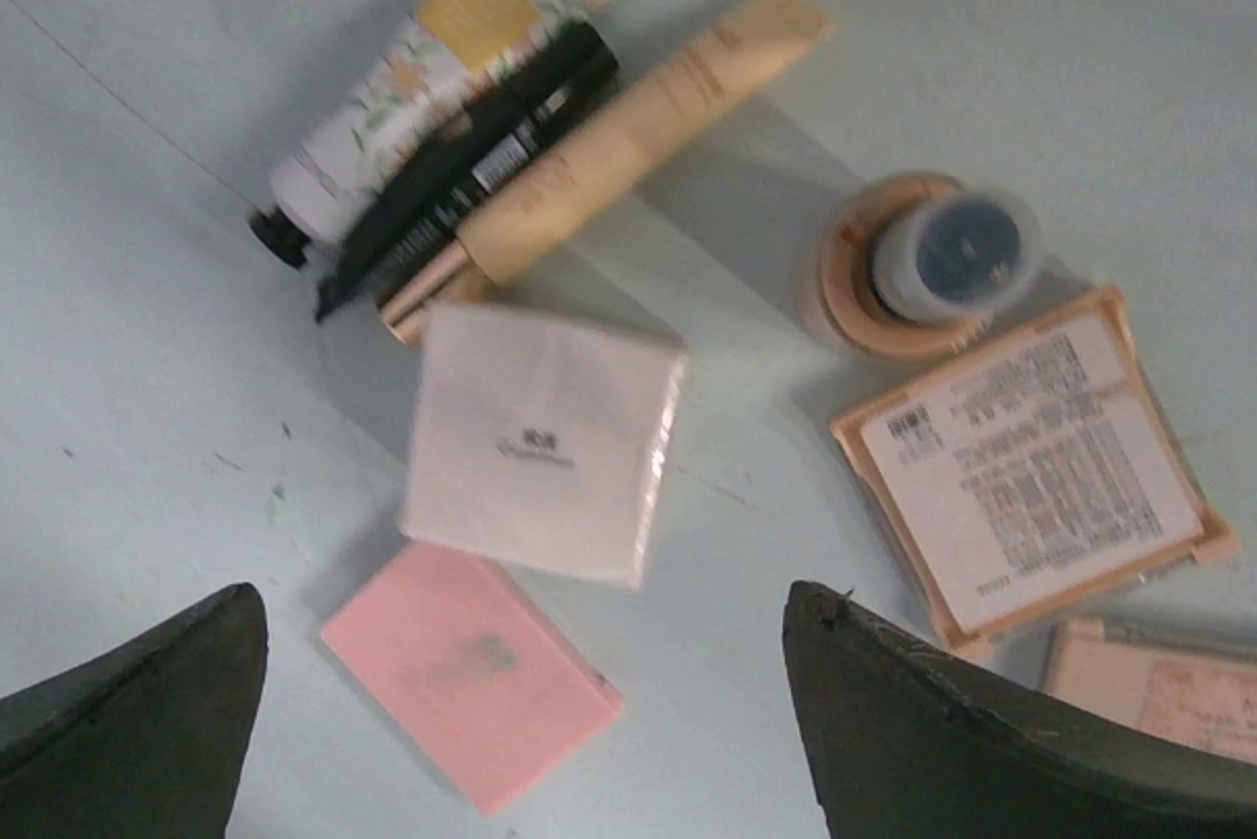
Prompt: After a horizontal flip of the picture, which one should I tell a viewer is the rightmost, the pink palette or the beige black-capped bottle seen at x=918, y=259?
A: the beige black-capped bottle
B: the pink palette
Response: B

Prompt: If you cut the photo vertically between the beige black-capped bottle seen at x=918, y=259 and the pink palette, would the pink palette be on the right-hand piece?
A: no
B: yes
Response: A

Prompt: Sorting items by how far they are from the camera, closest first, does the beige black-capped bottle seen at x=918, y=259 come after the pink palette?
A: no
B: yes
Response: A

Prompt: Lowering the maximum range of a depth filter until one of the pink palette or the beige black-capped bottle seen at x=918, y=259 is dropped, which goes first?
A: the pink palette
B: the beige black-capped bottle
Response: A

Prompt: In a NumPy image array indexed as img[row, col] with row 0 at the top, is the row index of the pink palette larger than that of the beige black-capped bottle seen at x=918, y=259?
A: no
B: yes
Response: B

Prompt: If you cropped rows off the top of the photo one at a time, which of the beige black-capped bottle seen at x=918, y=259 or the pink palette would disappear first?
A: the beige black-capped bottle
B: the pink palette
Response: A

